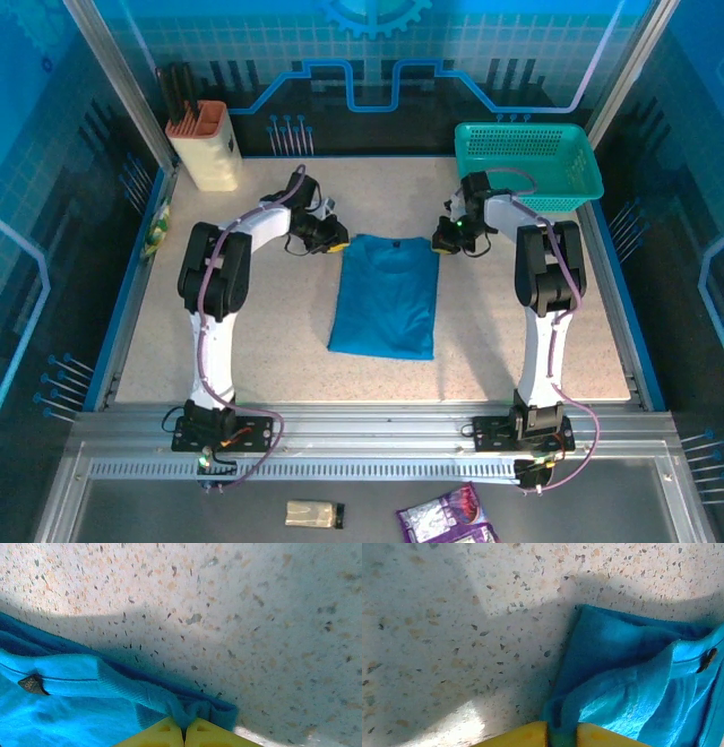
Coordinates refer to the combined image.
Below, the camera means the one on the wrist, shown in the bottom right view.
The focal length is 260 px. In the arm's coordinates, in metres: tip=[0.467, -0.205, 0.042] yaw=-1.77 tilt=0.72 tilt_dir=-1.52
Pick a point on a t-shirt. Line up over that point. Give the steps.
T-shirt: at (645, 688)
Going straight down, the gripper lands at: (561, 736)
Offset right in the picture: about 0.046 m
Offset up in the picture: about 0.004 m
Picture right, in the arm's axes = (cos(yaw), sin(yaw)) = (cos(-1.77), sin(-1.77)) = (-0.198, -0.980)
Picture up, in the arm's axes = (-sin(yaw), cos(yaw)) = (0.980, -0.198)
Move = offset right * picture right + offset up * picture up = 0.046 * (-0.198, -0.980) + 0.004 * (0.980, -0.198) = (-0.005, -0.046) m
Goal = tip + move = (0.467, -0.205) + (-0.005, -0.046) = (0.462, -0.251) m
Length of the move = sqrt((-0.005)^2 + (-0.046)^2) = 0.046 m
Lined up before the move (within 0.02 m)? 0.046 >= 0.02, so no
